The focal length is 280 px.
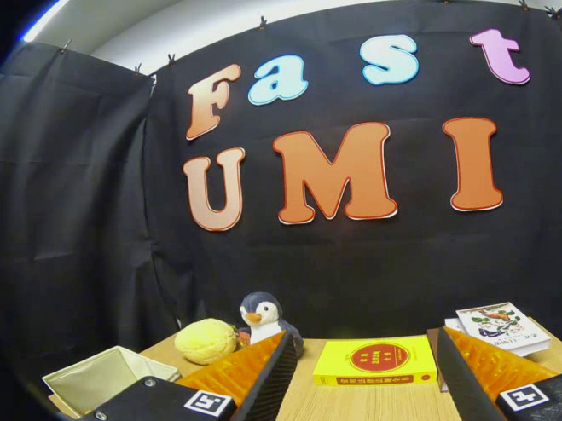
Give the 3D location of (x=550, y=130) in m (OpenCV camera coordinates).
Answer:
(0.734, -0.286, 0.486)

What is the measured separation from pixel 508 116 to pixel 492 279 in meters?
0.556

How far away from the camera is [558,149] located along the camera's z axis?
47.9 cm

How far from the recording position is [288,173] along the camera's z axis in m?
0.853

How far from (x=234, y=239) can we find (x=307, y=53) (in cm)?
77.8

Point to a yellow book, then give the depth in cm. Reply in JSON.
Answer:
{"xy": [376, 362], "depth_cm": 47.6}

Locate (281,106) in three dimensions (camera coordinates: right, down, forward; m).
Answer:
(-0.015, -0.386, 0.867)

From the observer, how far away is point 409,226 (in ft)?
2.298

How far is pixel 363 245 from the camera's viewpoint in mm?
762

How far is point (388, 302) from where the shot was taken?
73.7 cm

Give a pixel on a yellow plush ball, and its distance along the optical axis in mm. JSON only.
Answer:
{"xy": [206, 340], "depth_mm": 609}

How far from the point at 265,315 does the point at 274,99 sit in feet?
2.472

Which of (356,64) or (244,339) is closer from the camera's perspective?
(244,339)

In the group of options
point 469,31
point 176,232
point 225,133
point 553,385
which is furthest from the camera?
point 176,232

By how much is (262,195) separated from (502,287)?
2.666 feet

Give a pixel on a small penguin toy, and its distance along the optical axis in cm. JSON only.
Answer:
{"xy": [262, 318], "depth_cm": 61.5}

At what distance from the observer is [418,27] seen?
64.7 cm

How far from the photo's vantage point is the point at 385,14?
694 mm

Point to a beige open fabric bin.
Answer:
(97, 380)

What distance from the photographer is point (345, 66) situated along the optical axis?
2.503 ft

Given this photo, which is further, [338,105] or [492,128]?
[338,105]
